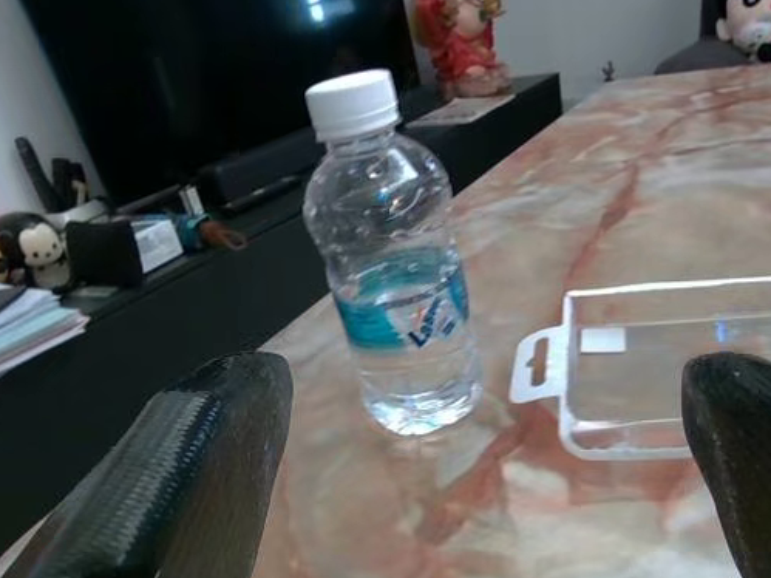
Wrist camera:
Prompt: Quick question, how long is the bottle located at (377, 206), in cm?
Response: 13.1

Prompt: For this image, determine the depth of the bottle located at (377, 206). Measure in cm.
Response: 20.4

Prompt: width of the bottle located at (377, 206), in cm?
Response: 4.5

